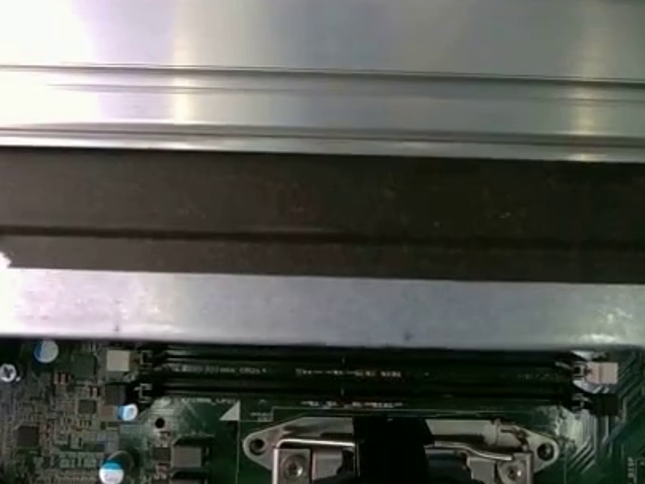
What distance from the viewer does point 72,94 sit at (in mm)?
239

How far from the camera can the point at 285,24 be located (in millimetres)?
237

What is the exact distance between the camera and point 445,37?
0.235 m

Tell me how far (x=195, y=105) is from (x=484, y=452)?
0.160 m

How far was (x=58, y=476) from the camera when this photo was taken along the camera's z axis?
212 millimetres

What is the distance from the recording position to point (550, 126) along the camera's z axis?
0.233 m

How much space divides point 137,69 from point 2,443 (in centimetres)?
13.8

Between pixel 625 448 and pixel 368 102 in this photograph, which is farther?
pixel 368 102

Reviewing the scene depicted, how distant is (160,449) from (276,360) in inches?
1.86

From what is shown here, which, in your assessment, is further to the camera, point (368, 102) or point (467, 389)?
point (368, 102)

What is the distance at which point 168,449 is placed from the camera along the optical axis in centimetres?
21.0

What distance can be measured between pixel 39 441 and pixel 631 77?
0.811 feet

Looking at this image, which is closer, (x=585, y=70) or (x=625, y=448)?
(x=625, y=448)

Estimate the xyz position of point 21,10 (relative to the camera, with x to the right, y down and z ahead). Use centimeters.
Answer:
(-11.5, -8.9, 23.9)

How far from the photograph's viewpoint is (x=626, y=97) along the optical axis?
0.232m

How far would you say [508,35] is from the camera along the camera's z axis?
0.234m

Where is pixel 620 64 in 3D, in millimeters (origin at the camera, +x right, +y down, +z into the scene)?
(114, -68, 232)

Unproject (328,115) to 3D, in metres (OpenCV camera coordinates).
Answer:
(0.003, -0.048, 0.237)

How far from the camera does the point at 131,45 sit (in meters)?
0.238

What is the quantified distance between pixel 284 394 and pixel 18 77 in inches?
6.11
